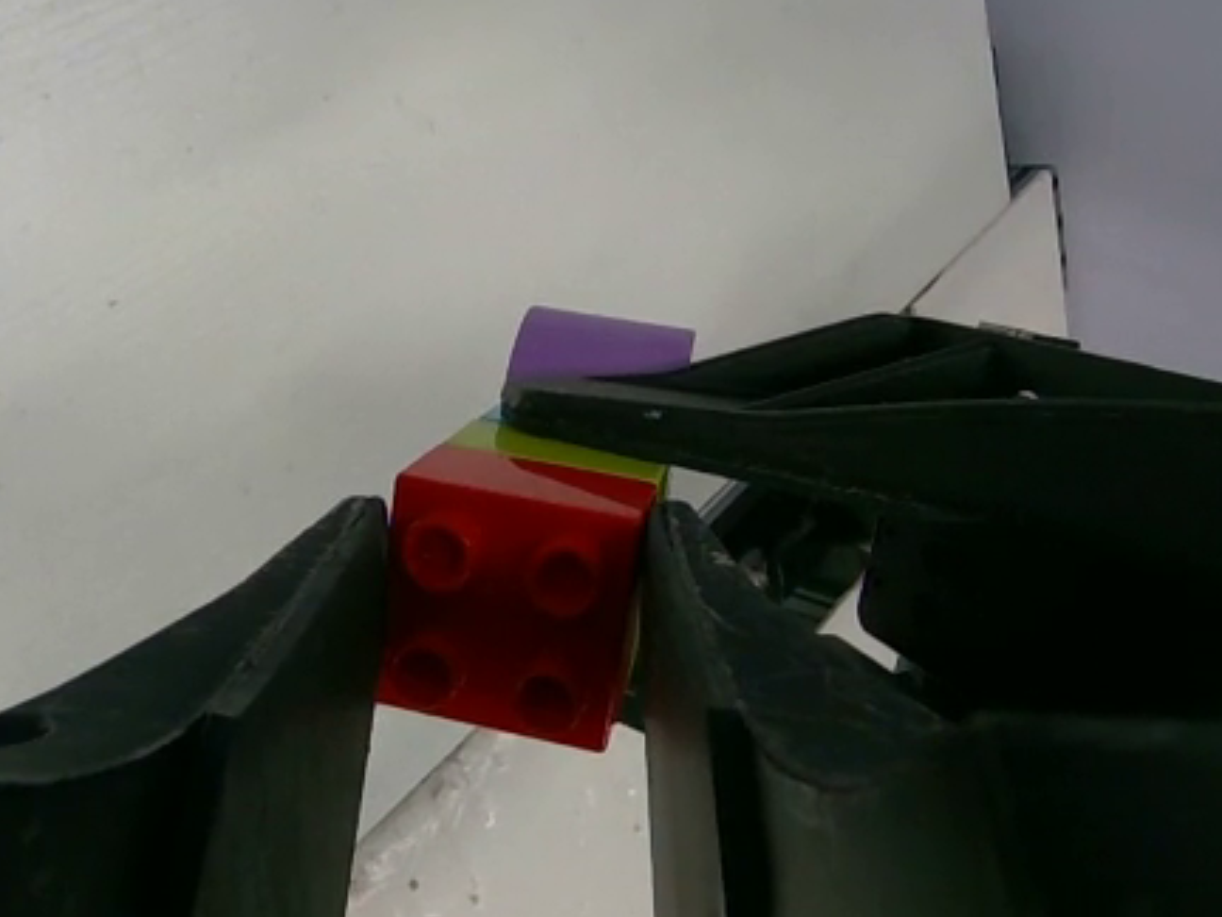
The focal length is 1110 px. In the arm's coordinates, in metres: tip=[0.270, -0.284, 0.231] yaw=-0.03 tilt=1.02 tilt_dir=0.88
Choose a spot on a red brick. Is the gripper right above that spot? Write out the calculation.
Red brick: at (513, 615)
Going straight down, the gripper lands at: (501, 525)
Offset right in the picture ≈ -0.007 m
Offset up in the picture ≈ -0.009 m
Picture right, in the arm's axes = (cos(yaw), sin(yaw)) = (cos(-0.03), sin(-0.03)) = (1.000, -0.030)
Picture up, in the arm's axes = (-sin(yaw), cos(yaw)) = (0.030, 1.000)
Move = offset right * picture right + offset up * picture up = -0.007 * (1.000, -0.030) + (-0.009) * (0.030, 1.000) = (-0.007, -0.009) m
Goal = tip + move = (0.270, -0.284) + (-0.007, -0.009) = (0.263, -0.293) m
Length of the move = sqrt((-0.007)^2 + (-0.009)^2) = 0.011 m
Lined up (within 0.02 m)? 0.011 < 0.02, so yes
